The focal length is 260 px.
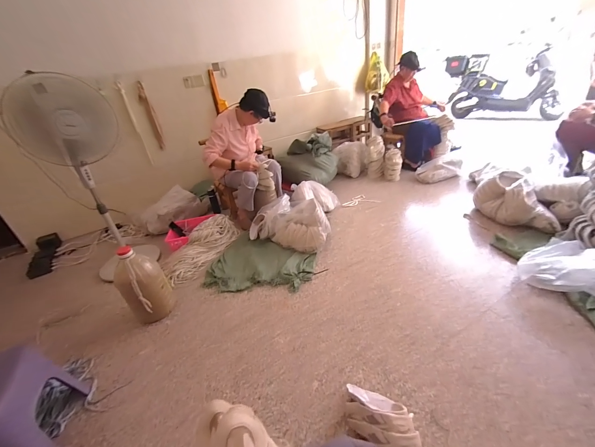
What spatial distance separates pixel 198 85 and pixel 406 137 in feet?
6.146

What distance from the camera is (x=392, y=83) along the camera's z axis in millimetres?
2394

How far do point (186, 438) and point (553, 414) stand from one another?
1173mm

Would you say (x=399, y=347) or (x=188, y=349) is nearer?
(x=399, y=347)

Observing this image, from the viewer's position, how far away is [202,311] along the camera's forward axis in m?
1.308

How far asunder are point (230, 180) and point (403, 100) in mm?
1754

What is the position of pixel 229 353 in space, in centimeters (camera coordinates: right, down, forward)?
(-28.9, 55.6, 111.9)

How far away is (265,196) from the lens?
1849 millimetres

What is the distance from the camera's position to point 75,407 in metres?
0.988

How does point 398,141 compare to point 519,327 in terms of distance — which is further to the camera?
point 398,141

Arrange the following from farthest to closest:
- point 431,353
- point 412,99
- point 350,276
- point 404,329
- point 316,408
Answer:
point 412,99
point 350,276
point 404,329
point 431,353
point 316,408

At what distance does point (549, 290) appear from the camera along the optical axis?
1138 mm

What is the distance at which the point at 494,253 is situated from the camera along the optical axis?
4.615 feet

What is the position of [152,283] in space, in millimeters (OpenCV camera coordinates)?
(-660, 272, 1192)

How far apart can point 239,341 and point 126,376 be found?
46.2 cm

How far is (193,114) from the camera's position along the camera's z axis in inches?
84.24

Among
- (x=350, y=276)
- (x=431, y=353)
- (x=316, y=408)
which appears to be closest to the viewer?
(x=316, y=408)

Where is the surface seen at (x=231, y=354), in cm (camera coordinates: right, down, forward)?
(-27.9, 55.8, 111.3)

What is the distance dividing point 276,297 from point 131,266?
677 mm

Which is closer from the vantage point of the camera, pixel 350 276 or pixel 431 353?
pixel 431 353

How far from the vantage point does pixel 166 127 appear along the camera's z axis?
2038 mm

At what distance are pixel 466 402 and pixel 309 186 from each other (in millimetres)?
1524

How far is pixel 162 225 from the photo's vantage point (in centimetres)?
182.5
